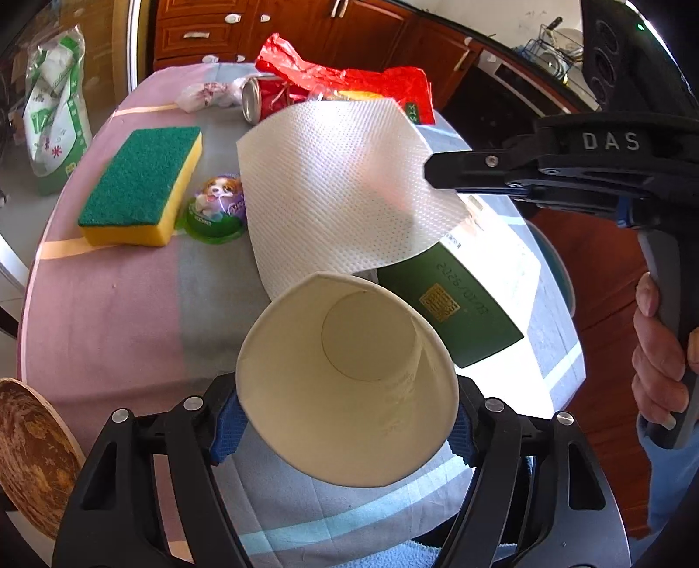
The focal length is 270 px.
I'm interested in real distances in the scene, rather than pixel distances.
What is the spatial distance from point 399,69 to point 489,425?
0.328 meters

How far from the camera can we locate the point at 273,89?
20.5 centimetres

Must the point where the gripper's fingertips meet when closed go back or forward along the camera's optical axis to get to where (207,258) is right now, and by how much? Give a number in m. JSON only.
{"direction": "forward", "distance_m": 0.030}

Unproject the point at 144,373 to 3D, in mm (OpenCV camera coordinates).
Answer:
(-110, 50, 114)

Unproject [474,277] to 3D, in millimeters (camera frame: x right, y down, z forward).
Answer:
(71, -3, 132)

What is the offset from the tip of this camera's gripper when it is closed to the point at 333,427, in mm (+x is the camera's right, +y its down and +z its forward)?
(-2, 13, -50)

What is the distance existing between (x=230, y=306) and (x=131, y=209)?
0.307 ft

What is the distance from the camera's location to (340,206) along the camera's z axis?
13.5cm

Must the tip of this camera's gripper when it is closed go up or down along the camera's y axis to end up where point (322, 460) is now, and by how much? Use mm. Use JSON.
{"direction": "down", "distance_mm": 19}

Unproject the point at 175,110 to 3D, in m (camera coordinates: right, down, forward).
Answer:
(-0.197, -0.206, 0.224)

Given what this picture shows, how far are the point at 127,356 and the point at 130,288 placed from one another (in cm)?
4.4

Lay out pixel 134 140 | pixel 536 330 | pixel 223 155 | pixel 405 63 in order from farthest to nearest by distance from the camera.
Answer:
pixel 405 63
pixel 536 330
pixel 223 155
pixel 134 140

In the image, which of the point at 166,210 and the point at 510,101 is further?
the point at 510,101

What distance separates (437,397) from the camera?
2.82 inches

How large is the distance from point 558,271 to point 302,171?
2.055 feet

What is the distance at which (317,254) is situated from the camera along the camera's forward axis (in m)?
0.137

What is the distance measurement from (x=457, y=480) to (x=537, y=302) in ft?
0.739

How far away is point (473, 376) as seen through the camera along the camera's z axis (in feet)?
0.594

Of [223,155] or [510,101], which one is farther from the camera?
[510,101]

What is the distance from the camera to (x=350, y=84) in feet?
0.776

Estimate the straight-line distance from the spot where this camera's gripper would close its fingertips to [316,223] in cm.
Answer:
6.8

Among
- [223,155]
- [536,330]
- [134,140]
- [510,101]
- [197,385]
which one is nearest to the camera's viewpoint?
[197,385]

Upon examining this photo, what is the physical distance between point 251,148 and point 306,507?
0.236 m

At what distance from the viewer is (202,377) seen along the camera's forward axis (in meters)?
0.126

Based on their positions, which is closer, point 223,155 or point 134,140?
point 134,140

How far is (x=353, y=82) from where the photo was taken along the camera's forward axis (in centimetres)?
23.7

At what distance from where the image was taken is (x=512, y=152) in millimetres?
85
